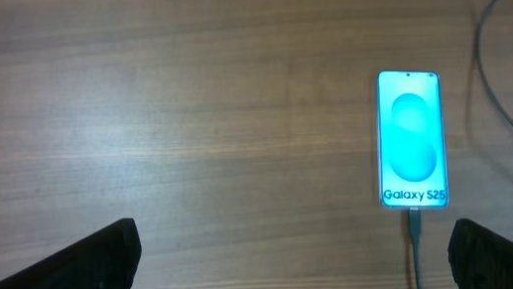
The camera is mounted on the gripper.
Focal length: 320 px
Q1. What gripper opening do I need for the phone? Answer in centimeters. Roughly is fine. Format: JSON
A1. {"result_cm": 7}

Q2. Report the longest visible dimension of the phone. Answer in centimeters. Roughly is fine. Format: JSON
A2. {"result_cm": 14}

